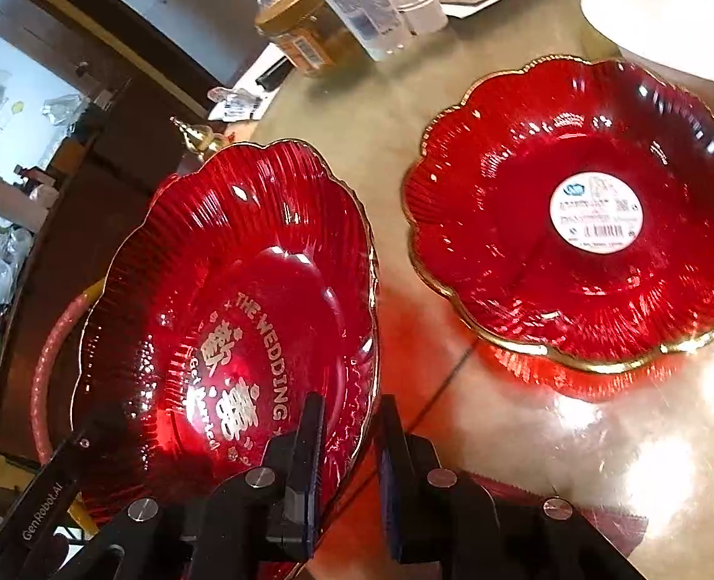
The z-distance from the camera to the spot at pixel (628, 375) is 137 mm.
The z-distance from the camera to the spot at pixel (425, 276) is 142 mm.
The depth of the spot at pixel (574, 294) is 134 mm.
